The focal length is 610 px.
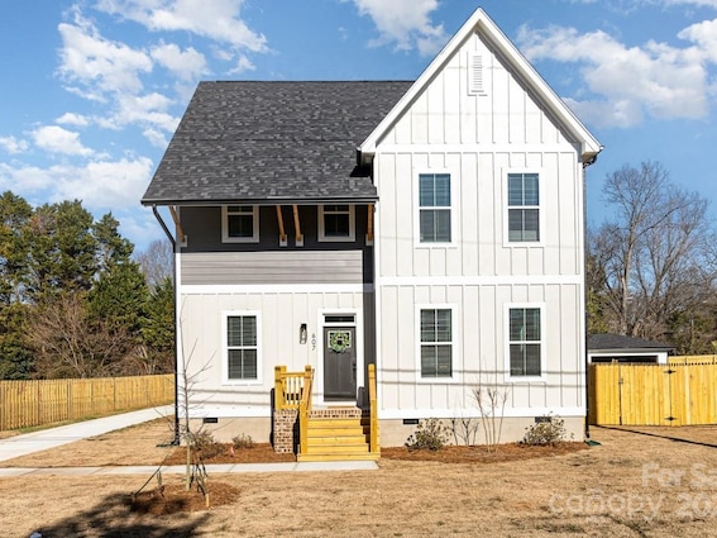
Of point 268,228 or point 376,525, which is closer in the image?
point 376,525

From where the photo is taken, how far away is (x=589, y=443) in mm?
13825

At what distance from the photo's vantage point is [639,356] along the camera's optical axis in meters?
25.0

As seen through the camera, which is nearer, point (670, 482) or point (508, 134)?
point (670, 482)

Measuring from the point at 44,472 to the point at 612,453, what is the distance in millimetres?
11605

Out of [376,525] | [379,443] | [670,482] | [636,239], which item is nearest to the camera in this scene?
[376,525]

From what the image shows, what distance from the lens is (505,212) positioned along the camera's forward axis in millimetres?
14050

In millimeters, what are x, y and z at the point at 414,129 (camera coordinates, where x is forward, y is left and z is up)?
(14083, -1292, 3231)

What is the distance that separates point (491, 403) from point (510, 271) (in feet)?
9.97

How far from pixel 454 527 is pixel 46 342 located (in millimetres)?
30174

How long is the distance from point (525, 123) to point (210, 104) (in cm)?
888

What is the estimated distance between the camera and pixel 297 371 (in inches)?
578

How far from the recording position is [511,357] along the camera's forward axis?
13.9 meters

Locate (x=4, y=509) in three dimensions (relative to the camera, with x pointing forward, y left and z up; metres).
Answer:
(9.24, 5.34, -3.62)

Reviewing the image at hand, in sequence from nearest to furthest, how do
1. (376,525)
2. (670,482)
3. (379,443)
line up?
(376,525)
(670,482)
(379,443)

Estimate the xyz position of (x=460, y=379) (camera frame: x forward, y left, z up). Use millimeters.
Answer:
(13825, -2338, -2510)

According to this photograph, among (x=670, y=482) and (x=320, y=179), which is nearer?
(x=670, y=482)

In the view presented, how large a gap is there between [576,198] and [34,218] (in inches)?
1460

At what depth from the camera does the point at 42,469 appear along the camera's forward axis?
12564 millimetres

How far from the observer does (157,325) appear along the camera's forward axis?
3619 cm

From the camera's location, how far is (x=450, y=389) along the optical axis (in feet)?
45.3

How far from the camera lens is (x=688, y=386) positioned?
56.2ft

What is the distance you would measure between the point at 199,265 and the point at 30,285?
2773cm
